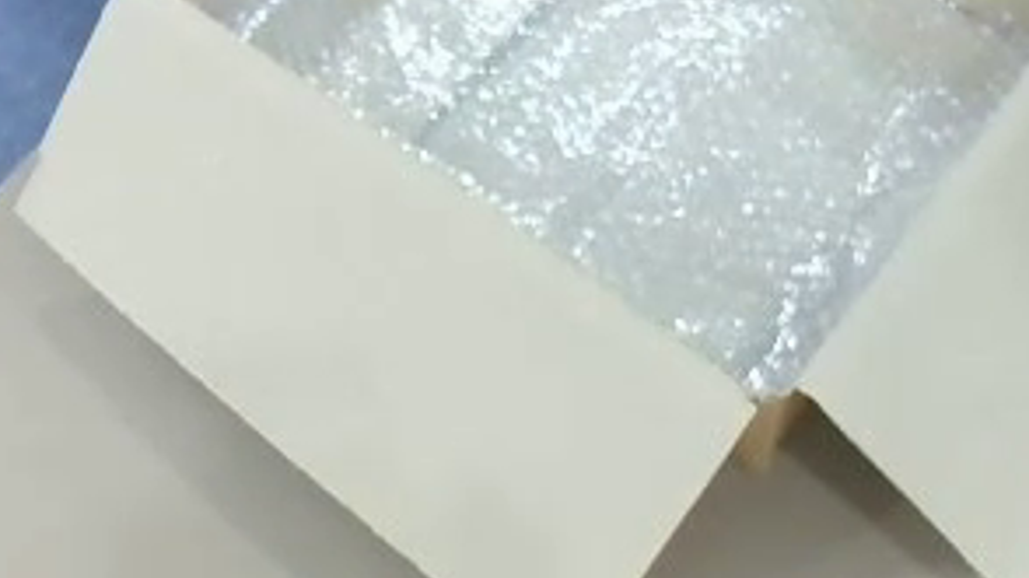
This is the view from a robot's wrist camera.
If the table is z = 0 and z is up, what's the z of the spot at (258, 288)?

It's 0.064 m up.

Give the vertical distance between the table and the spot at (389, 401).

It's 0.063 m up.

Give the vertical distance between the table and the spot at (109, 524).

Its height is 0.000 m.

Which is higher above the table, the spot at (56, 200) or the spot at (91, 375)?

It's the spot at (56, 200).

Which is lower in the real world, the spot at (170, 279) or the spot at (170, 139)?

The spot at (170, 279) is lower.

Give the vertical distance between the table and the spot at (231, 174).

It's 0.078 m up.

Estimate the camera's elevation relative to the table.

The camera is at 0.513 m.

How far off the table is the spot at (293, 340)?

It's 0.062 m up.

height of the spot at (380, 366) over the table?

Its height is 0.068 m.

